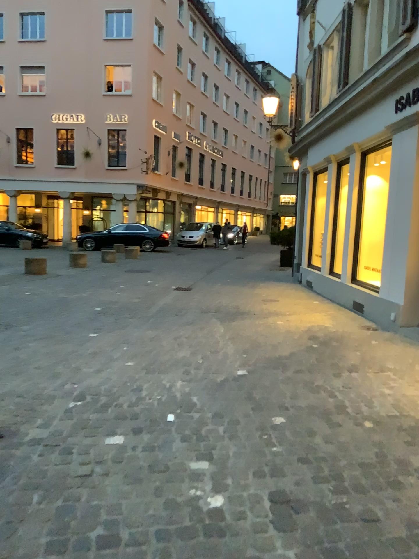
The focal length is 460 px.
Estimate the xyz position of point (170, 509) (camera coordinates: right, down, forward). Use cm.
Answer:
(-17, 107, 210)

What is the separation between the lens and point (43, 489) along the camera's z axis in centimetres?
222

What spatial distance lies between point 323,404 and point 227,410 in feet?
2.38

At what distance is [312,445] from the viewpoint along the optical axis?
273cm

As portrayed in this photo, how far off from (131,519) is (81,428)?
100 centimetres

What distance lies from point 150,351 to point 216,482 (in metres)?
2.46

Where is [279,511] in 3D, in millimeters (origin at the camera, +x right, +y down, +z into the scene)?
(322, 1081, 2100)

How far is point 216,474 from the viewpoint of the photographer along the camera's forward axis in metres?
2.40

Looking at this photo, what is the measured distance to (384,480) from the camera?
7.75 feet

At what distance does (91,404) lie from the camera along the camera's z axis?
3.29 metres

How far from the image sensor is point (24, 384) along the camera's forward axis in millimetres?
3654

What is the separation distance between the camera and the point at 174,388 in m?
3.66

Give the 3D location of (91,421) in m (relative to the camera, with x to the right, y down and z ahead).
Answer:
(-0.76, 0.96, 3.00)

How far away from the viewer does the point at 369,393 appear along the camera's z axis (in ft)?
11.9

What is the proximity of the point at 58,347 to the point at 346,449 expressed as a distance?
310cm

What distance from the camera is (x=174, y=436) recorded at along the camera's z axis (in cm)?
281
